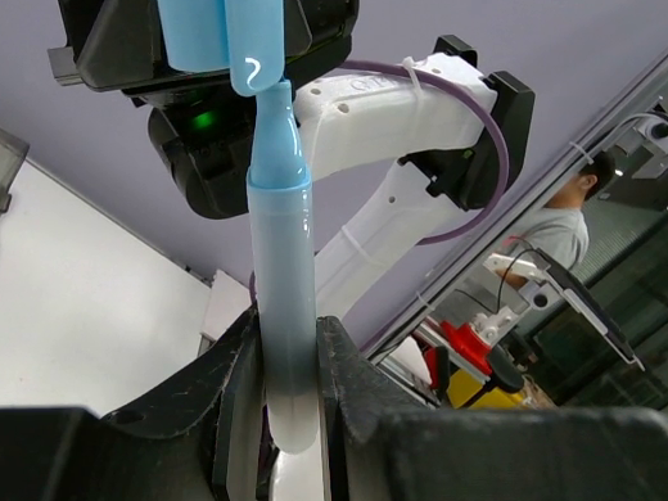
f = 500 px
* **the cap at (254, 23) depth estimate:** 8.5 cm
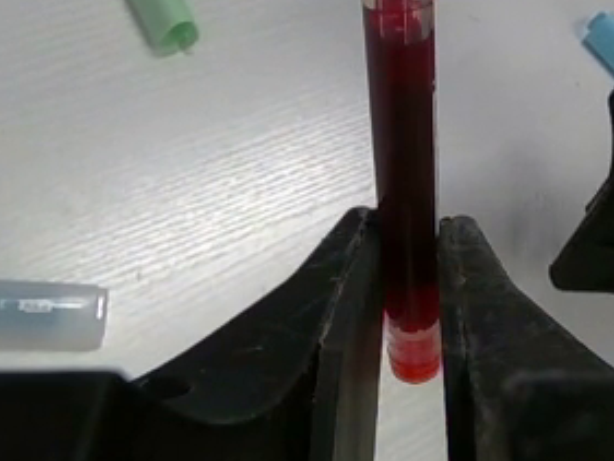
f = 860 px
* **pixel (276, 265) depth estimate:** 40.8 cm
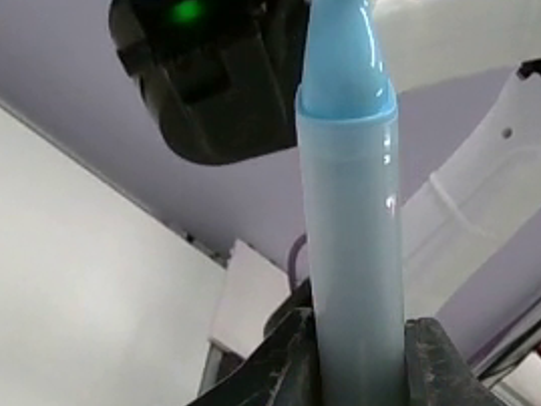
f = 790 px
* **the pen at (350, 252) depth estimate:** 11.2 cm
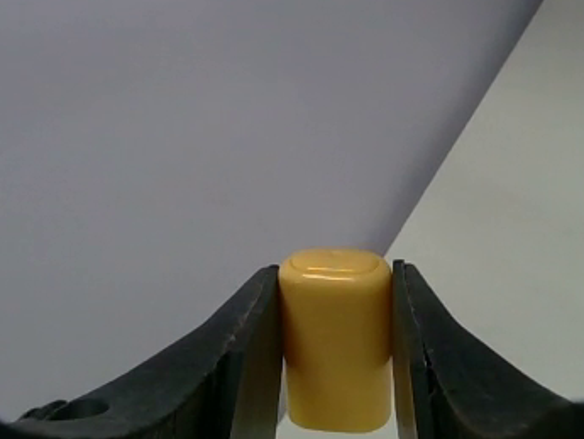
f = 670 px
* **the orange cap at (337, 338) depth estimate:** 13.4 cm
